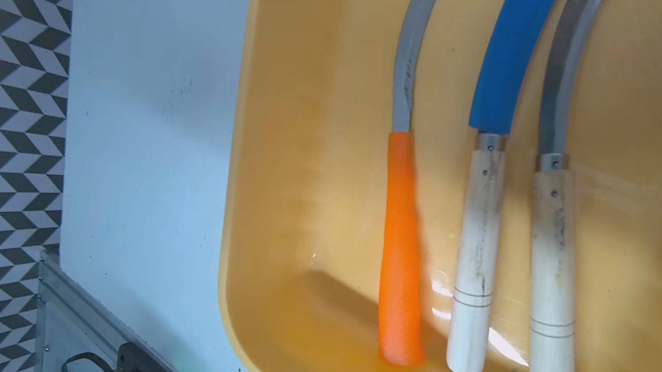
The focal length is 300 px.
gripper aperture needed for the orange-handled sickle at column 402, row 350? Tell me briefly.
Somewhere near 0.9 inches.
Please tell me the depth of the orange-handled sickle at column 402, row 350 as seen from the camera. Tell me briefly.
7.6 inches or so.
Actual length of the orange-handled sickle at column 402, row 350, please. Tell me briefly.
It's about 5.5 inches long.
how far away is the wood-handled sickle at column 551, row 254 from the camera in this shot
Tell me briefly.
I'd estimate 5.9 inches.
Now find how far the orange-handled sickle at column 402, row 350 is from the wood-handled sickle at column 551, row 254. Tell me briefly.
approx 4.1 inches
